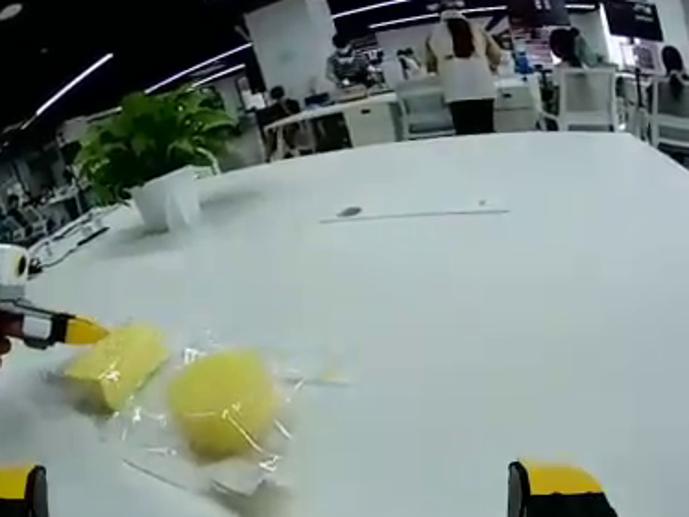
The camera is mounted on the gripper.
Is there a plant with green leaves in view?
Yes, there is a plant with green leaves in view.
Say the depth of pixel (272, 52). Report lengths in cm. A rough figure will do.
approximately 526 cm
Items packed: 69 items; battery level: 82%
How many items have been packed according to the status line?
69 items
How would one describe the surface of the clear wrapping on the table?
Shiny and crinkled
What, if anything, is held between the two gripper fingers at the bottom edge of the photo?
Nothing
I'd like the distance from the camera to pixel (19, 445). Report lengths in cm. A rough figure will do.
approximately 26 cm
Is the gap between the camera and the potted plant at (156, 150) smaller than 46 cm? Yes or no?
no
